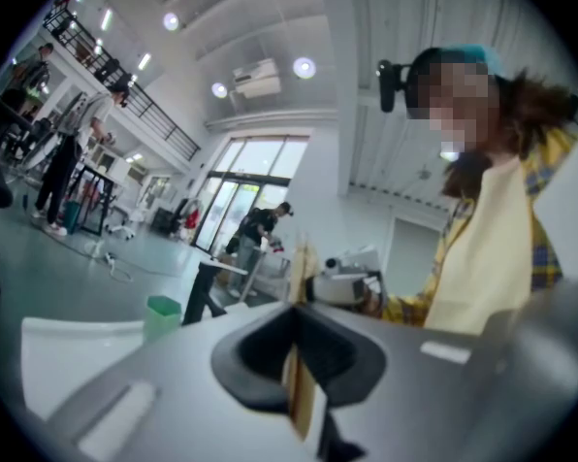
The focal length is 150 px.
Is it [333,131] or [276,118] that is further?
[276,118]

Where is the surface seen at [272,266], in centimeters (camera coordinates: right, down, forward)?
(-32.3, 71.6, 288.3)

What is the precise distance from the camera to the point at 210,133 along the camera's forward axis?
5.222 m

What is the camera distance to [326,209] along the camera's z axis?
2970 mm

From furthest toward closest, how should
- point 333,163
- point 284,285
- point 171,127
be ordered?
point 171,127 > point 333,163 > point 284,285

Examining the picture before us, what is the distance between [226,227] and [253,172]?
6.150 ft

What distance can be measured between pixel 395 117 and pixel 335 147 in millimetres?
2335

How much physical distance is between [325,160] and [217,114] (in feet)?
17.388

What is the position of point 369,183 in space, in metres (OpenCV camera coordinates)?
(1.580, -0.921, 2.556)

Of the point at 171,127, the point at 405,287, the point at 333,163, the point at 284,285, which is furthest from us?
the point at 171,127

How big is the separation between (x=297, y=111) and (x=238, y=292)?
4953 millimetres

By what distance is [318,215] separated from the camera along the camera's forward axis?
2979 mm

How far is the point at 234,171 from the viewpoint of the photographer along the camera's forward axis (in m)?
4.515

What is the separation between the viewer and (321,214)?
2.975m

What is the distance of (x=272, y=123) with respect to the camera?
4.326 metres

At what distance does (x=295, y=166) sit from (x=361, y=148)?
2300mm

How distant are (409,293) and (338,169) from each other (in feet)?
8.755

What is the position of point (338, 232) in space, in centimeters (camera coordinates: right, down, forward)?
(97.8, 2.9, 276.3)

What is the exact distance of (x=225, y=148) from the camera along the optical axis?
4.971m

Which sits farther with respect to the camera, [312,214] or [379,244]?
[312,214]

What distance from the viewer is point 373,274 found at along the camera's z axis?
18.6 centimetres

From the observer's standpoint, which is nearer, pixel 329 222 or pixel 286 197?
pixel 329 222

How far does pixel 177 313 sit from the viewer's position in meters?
0.183
